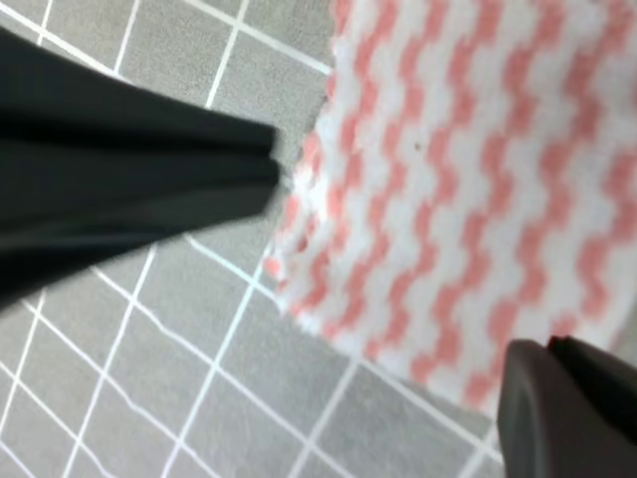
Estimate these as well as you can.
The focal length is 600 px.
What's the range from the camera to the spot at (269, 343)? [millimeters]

218 mm.

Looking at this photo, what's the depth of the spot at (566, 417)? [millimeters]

80 mm.

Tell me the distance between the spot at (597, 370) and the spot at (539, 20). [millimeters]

106 mm.

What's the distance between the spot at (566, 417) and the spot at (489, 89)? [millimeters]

113 mm.

